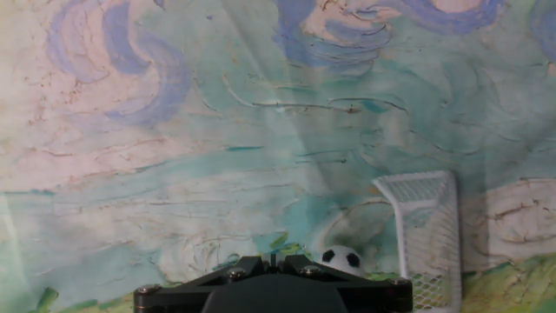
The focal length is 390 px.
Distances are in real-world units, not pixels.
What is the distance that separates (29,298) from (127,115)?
16.5 cm

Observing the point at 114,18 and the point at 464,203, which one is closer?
the point at 114,18

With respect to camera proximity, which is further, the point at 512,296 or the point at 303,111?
the point at 512,296

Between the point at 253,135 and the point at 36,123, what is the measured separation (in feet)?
0.509

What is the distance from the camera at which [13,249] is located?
29.7cm

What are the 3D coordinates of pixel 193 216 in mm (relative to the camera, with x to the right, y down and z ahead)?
(-65, 47, 293)

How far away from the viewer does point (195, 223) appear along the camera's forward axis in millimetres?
294

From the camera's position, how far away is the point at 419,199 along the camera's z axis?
0.771 ft

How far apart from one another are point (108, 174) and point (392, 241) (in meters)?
0.216

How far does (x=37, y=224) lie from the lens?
29.4 cm

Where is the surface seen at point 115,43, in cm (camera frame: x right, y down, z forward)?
(-11.4, -7.6, 27.2)

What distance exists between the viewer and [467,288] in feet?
0.988

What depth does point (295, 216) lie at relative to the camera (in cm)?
29.3

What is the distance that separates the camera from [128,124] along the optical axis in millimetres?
282

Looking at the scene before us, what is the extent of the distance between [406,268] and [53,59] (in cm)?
27.1

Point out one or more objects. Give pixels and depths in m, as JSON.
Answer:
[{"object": "goal", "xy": [423, 228], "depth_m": 0.293}, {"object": "ball", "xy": [341, 259], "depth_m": 0.270}]

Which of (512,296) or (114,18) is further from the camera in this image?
(512,296)

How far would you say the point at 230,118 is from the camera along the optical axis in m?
0.281
